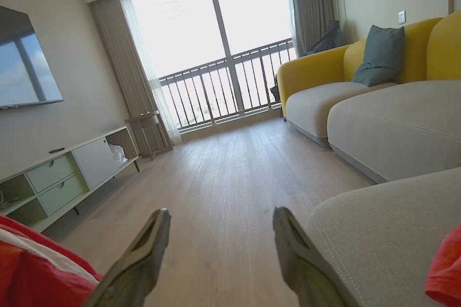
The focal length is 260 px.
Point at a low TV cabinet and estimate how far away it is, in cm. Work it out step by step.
Pixel: (58, 179)
Opposite edges: (23, 169), (48, 226)
Apparent size = √((48 − 23)² + (226 − 169)²) = 62 px
True size ≈ 34.5 cm
Depth = focal length × true size / apparent size = 260 × 34.5 / 62 = 144.7 cm
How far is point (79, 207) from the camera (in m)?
2.059
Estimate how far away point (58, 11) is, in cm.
242.7
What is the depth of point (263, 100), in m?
3.461
